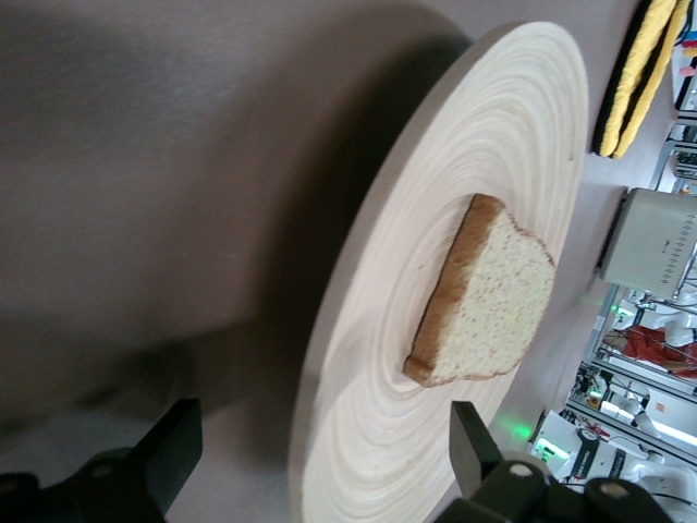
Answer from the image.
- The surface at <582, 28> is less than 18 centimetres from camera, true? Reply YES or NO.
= NO
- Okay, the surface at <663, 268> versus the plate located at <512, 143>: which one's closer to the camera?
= plate located at <512, 143>
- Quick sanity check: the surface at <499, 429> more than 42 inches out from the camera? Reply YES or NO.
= NO
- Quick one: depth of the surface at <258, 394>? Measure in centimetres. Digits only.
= 17.8
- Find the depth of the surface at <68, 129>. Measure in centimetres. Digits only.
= 9.6
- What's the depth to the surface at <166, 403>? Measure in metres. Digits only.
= 0.142
